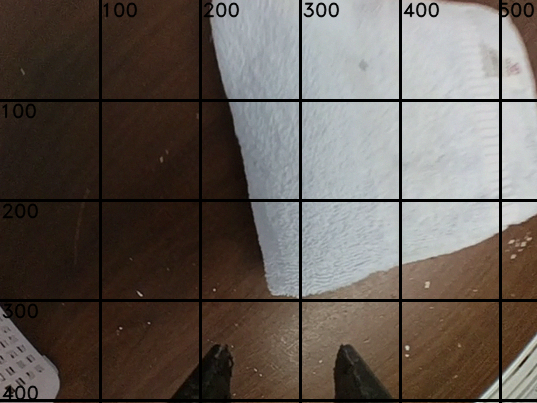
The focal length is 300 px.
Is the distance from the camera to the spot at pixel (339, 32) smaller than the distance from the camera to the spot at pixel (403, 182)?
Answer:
Yes.
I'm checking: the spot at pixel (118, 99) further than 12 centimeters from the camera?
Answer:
Yes.
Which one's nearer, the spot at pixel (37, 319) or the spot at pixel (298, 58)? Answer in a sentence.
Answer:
Of the spot at pixel (37, 319) and the spot at pixel (298, 58), the shallower in depth is the spot at pixel (298, 58).
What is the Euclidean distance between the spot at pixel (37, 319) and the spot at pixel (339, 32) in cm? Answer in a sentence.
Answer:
The distance of the spot at pixel (37, 319) from the spot at pixel (339, 32) is about 29.2 centimeters.
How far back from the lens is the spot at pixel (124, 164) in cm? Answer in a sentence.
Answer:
In camera coordinates, the spot at pixel (124, 164) has a depth of 17.2 centimeters.
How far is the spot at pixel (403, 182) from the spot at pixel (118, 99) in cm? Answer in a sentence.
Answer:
The straight-line distance between the spot at pixel (403, 182) and the spot at pixel (118, 99) is 18.7 centimeters.
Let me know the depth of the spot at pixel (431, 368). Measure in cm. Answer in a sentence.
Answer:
The z-distance from the camera to the spot at pixel (431, 368) is 18.3 centimeters.
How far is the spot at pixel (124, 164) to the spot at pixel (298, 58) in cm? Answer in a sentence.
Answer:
The 3D distance between the spot at pixel (124, 164) and the spot at pixel (298, 58) comes to 12.2 centimeters.
